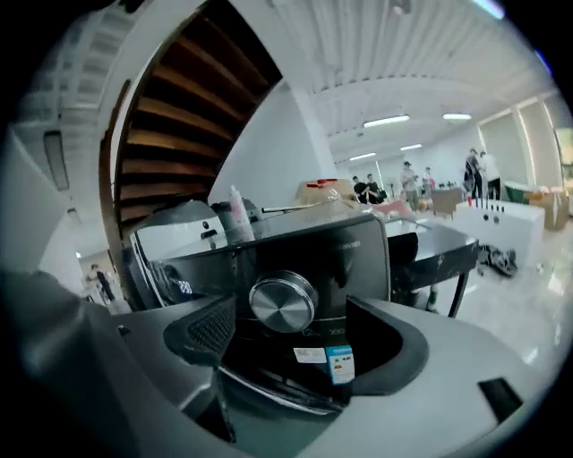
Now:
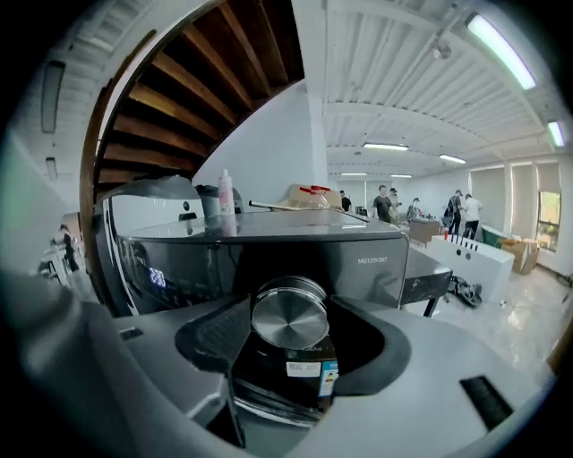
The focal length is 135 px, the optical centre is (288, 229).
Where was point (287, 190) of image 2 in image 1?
[298, 189]
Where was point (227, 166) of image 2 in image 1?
[235, 181]
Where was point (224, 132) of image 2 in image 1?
[225, 150]
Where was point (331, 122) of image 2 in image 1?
[325, 111]
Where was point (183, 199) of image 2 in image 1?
[201, 219]
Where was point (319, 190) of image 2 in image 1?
[326, 182]
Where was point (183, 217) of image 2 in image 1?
[204, 235]
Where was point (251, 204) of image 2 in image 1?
[263, 211]
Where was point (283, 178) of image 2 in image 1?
[290, 178]
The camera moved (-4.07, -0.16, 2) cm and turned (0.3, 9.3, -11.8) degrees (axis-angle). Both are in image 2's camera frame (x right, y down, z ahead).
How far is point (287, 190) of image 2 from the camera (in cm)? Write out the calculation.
Same point in image 1: (298, 189)
Lens distortion: small
Without the rotation = (298, 189) rotated by (-0.3, -9.3, 11.8) degrees = (284, 191)
Shift in x = 284 - 287 = -3 px, too small to triangulate
Estimated depth ≈ 156.0 cm
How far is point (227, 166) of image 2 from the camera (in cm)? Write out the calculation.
Same point in image 1: (235, 181)
Lens distortion: too large to triangulate
Estimated depth ≈ 153.5 cm
